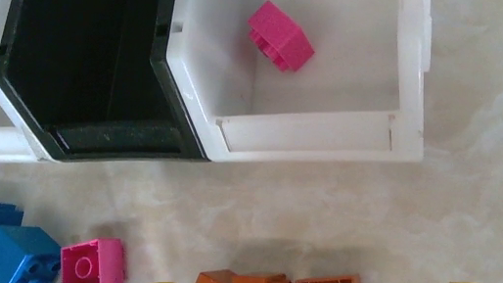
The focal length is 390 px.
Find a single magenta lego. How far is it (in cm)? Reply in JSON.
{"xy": [280, 35], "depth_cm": 22.6}
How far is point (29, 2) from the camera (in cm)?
23.4
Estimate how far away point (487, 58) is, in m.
0.221
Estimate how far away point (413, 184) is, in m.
0.218
